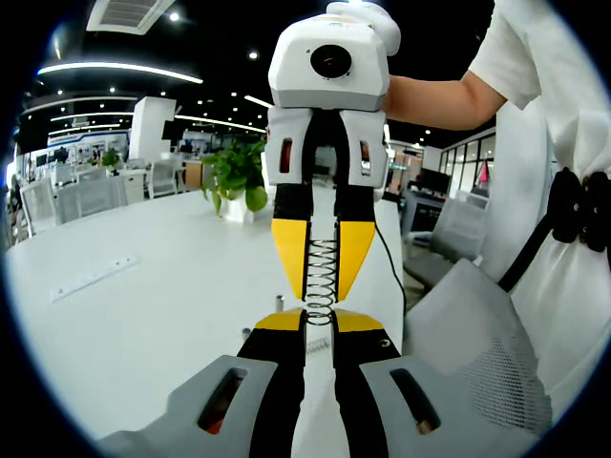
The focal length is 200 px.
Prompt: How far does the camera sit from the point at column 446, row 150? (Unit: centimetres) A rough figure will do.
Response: The depth is 539 cm.

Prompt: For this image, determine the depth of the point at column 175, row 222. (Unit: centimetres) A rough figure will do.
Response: The camera is 61 cm from the point at column 175, row 222.

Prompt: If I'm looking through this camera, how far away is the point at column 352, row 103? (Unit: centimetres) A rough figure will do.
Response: Depth: 11 cm.

